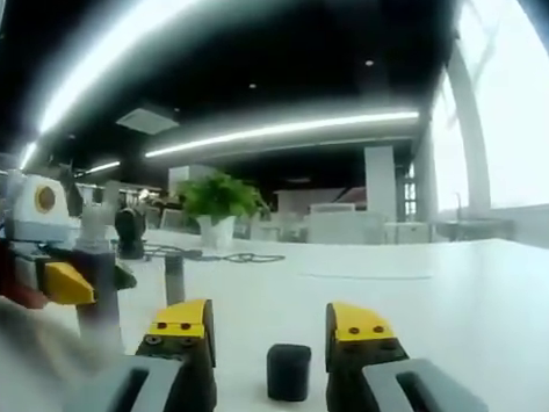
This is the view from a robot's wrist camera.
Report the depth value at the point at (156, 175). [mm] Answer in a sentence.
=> The point at (156, 175) appears at a camera distance of 4711 millimetres.
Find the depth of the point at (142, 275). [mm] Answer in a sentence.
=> The point at (142, 275) lies at roughly 438 millimetres from the camera.
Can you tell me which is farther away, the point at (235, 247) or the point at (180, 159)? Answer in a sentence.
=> Between the point at (235, 247) and the point at (180, 159), the greater distance from the camera belongs to the point at (180, 159).
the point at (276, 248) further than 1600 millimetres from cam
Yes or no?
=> no
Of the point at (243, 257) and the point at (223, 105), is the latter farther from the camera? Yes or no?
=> yes
